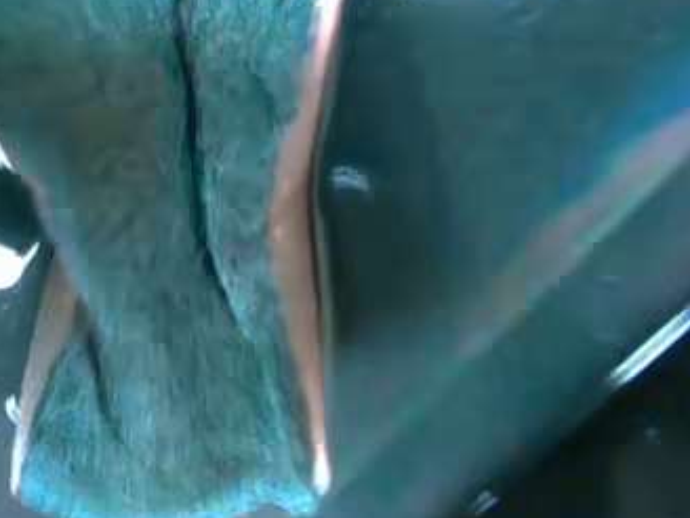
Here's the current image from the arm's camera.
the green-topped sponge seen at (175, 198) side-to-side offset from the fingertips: Left by 15 millimetres
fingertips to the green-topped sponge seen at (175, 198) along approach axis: 15 millimetres
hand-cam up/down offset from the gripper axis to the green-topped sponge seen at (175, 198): Up by 33 millimetres
